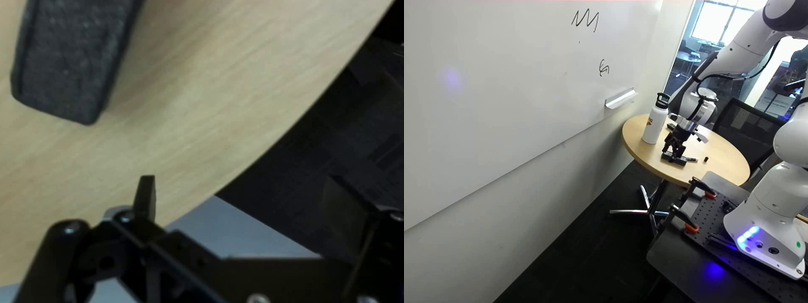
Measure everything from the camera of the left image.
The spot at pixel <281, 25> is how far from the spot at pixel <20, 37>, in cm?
roughly 14.2 cm
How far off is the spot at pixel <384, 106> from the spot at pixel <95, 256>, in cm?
roughly 130.3 cm
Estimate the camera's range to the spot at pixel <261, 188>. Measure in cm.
roughly 132.5 cm
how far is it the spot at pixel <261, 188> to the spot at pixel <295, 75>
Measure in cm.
roughly 115.9 cm
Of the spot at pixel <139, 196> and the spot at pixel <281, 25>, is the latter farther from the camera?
yes
